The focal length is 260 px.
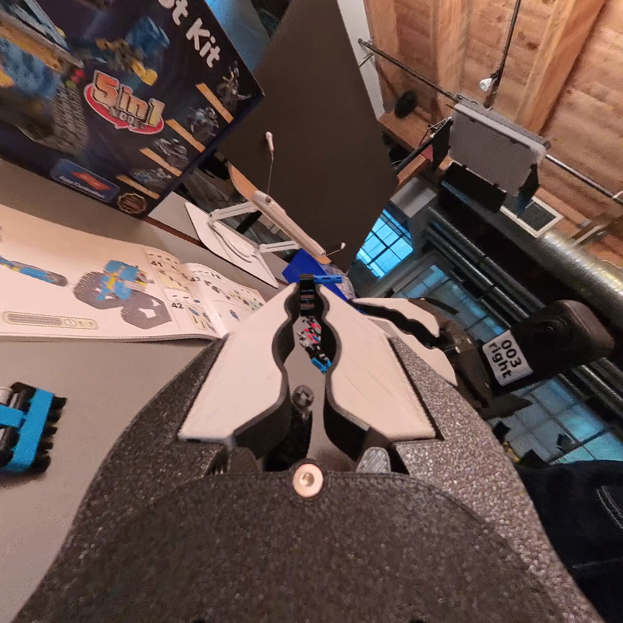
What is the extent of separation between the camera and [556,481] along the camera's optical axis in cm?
32.5

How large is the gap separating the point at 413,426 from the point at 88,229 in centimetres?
33.3

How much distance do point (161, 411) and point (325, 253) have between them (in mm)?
532

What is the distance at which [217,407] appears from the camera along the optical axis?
0.229 ft

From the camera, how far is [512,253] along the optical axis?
4.713 metres

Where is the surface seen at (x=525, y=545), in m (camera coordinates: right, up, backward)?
(0.038, -0.042, -0.046)

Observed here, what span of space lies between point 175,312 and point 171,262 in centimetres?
8.8

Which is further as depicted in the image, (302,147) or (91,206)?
(302,147)

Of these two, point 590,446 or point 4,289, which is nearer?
point 4,289

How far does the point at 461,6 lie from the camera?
2.671 meters

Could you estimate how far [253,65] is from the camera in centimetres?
343.5

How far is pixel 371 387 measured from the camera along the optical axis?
0.076 metres

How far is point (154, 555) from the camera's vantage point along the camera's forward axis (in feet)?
0.138

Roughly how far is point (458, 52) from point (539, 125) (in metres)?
1.277

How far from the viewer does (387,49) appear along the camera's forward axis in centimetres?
384.2

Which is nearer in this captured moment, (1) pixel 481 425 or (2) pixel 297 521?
(2) pixel 297 521

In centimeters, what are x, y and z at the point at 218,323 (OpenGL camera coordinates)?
(-11.2, -1.4, -31.5)

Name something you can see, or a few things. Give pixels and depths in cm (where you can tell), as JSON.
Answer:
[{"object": "white stand", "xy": [236, 239], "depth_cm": 59.7}, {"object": "open instruction booklet", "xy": [117, 287], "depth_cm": 23.3}, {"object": "blue pin", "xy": [328, 279]}, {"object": "small black building brick", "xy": [307, 294], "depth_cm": 13.9}, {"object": "grey table", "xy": [101, 388], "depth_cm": 17.0}]
